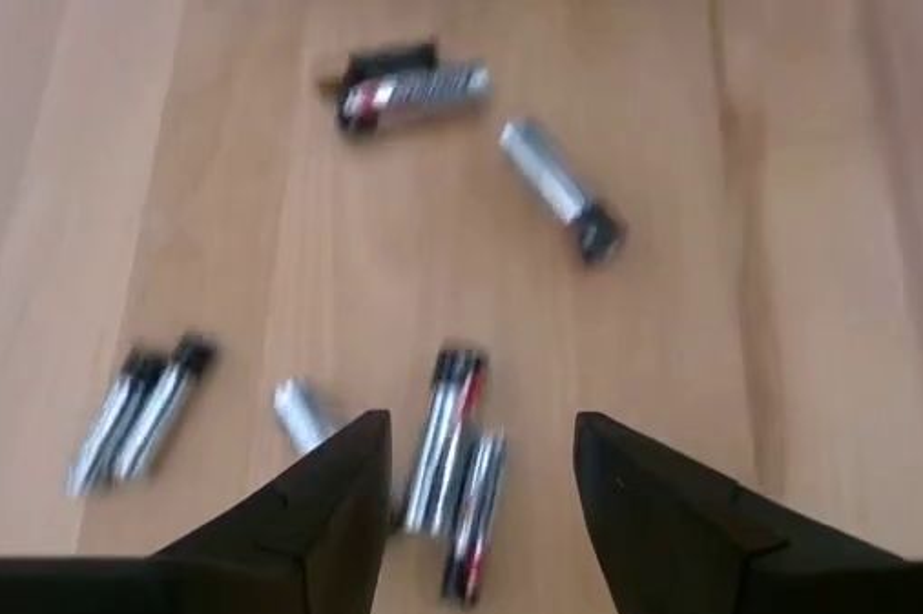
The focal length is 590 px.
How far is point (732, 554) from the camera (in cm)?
6.1
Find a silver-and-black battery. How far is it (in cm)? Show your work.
Location: (528, 144)
Edge pixels: (513, 120), (612, 256)
Apparent size = √((612 − 513)² + (256 − 120)²) = 168 px
Actual size ≈ 5.2 cm
Depth = focal length × actual size ÷ apparent size = 590 × 5.2 ÷ 168 = 18.3 cm
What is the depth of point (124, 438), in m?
0.165
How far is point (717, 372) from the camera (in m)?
0.165
